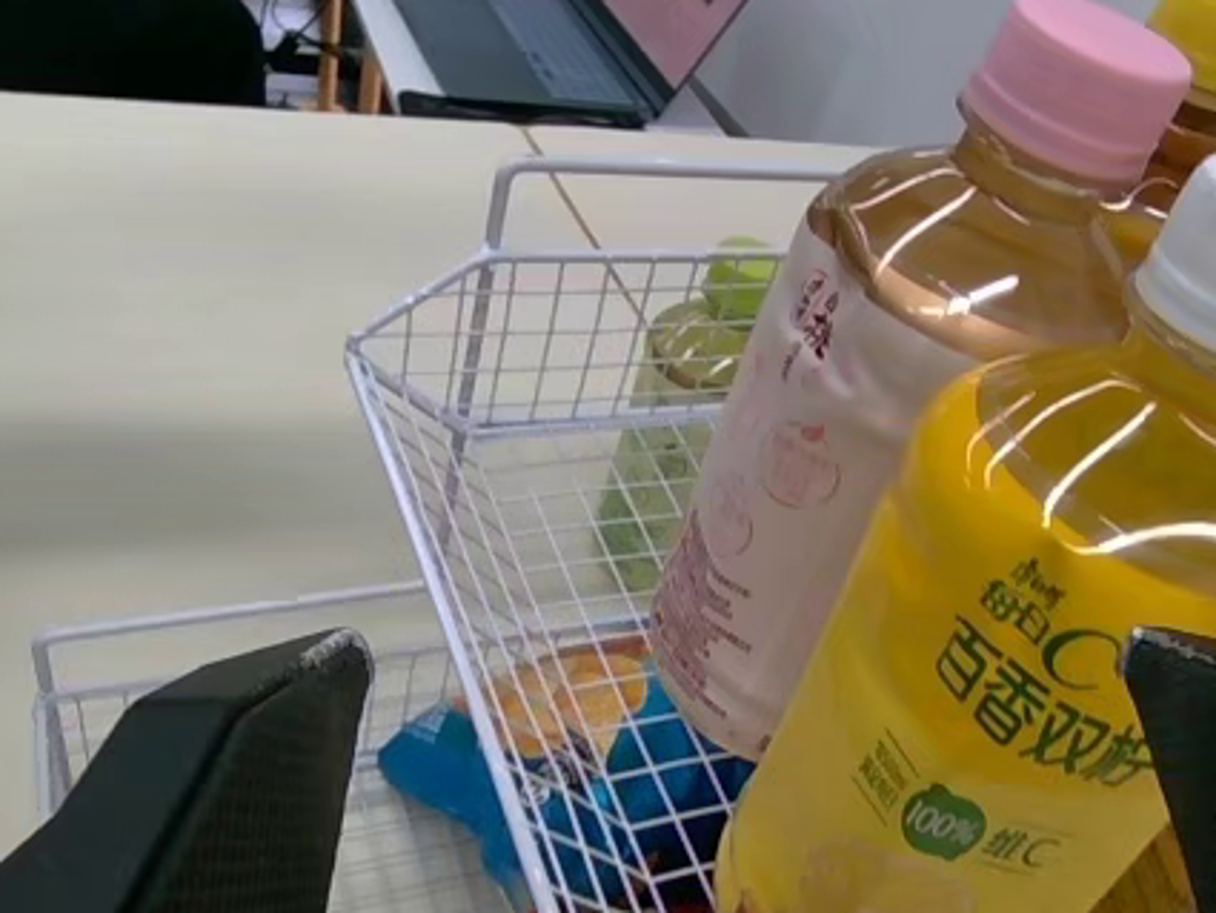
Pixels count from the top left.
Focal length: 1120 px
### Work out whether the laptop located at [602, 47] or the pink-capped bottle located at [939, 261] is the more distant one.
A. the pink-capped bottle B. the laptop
B. the laptop

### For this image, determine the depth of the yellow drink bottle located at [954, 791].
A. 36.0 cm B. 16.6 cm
B. 16.6 cm

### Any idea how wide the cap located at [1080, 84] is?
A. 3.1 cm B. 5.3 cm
A. 3.1 cm

